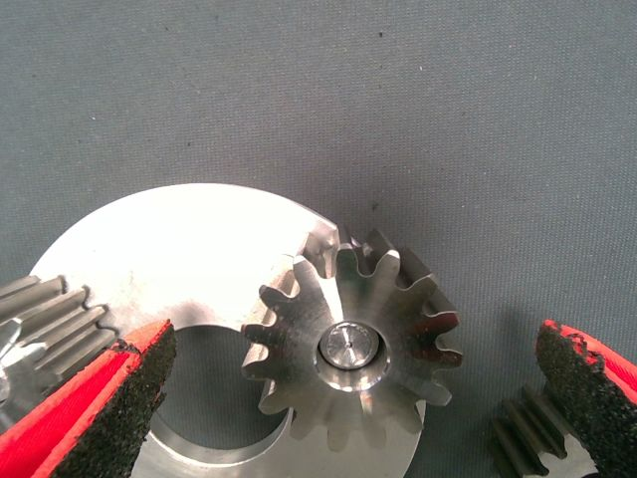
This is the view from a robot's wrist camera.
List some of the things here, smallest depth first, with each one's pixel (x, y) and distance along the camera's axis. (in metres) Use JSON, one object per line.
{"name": "metal gear", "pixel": [360, 338], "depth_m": 0.086}
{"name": "metal gear", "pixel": [48, 335], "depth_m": 0.099}
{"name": "metal gear", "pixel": [534, 439], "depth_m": 0.110}
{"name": "metal ring plate", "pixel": [188, 255], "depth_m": 0.113}

